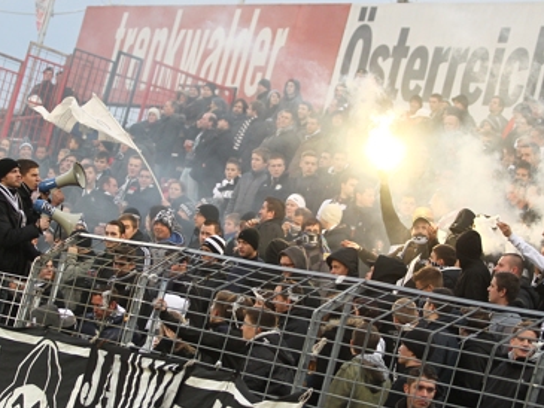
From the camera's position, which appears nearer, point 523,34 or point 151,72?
point 523,34

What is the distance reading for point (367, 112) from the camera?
15.8 metres

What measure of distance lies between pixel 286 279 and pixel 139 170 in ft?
34.5

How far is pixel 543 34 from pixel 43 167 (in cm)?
942

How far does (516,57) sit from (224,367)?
8855 millimetres

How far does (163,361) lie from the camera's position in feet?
22.6

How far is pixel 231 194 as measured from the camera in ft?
51.6

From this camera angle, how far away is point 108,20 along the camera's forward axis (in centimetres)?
2279

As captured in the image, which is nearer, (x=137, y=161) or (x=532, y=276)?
(x=532, y=276)

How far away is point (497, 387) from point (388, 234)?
17.8ft

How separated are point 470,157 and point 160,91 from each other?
28.5ft

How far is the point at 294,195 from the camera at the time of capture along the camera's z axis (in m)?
13.1

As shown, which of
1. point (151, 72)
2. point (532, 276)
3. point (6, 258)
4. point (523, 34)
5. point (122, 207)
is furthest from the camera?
point (151, 72)

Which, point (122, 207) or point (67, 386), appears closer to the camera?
point (67, 386)

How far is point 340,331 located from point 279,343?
47 cm

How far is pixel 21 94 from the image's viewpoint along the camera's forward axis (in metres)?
21.9

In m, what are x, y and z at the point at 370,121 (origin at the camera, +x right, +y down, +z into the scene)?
(1.30, -1.09, 15.48)

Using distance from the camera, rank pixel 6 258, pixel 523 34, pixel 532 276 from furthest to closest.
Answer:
pixel 523 34
pixel 532 276
pixel 6 258

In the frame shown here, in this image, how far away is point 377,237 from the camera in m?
13.0

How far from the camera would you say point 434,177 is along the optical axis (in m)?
13.5

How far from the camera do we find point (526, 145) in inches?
493

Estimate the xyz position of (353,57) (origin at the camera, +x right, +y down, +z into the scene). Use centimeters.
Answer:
(118, -211, 1685)

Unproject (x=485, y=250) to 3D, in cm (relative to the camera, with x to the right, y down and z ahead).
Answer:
(198, 44, 1089)
